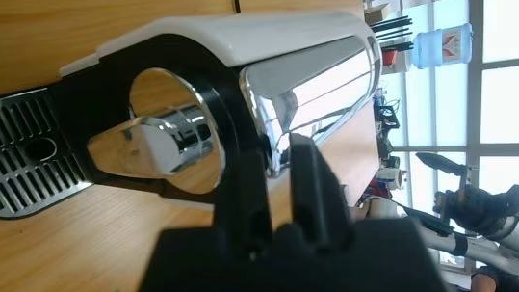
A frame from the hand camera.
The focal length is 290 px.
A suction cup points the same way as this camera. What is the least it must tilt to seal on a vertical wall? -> 37 degrees.
